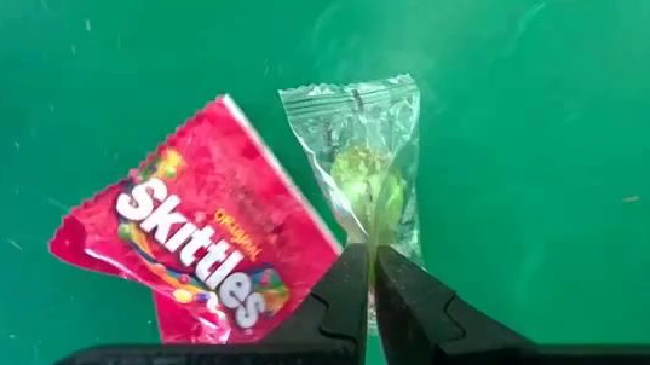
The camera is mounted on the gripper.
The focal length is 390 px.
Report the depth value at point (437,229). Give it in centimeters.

14.5

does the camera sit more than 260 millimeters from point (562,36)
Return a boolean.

False

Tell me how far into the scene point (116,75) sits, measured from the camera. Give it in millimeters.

128

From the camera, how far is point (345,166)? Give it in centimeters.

12.6

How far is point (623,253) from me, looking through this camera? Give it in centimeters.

15.6

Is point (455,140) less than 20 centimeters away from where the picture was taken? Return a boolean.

True

